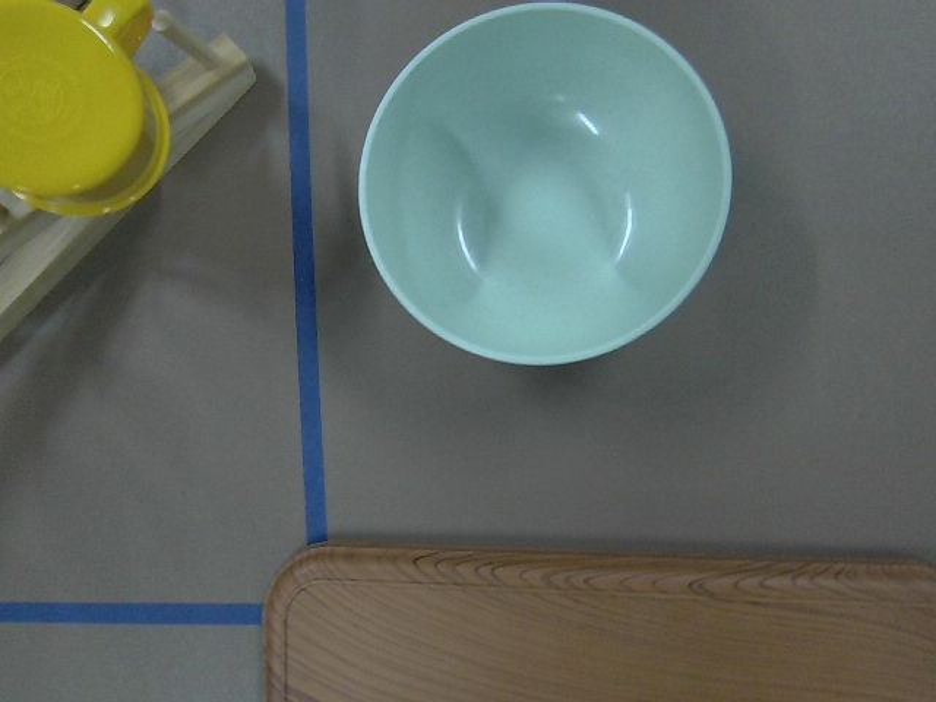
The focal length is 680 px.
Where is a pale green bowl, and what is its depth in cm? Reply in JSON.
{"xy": [543, 177], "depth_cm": 30.1}
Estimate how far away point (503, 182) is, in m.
0.300
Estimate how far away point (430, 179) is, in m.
0.287
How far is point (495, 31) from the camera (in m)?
0.261
